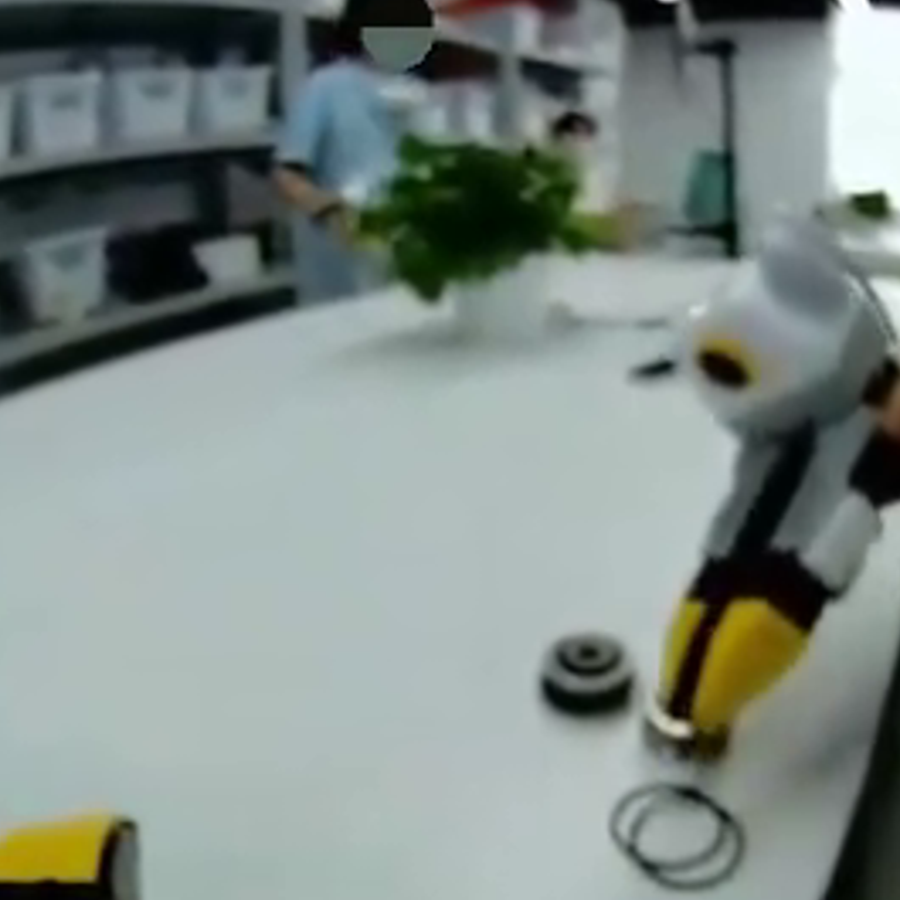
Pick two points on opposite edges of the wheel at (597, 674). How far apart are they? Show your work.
True size ~ 4.3 cm
Endpoints: (541, 674), (636, 674)
Size in the image = 636 - 541 = 95 px
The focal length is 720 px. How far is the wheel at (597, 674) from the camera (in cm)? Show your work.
Distance from the camera = focal length * true size / size in the image = 720 * 4.3 / 95 = 32.6 cm
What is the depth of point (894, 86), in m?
3.850
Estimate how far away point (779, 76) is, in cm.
427.6
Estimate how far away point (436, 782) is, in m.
0.280
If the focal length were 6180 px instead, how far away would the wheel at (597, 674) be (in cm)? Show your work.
Distance from the camera = focal length * true size / size in the image = 6180 * 4.3 / 95 = 279.7 cm
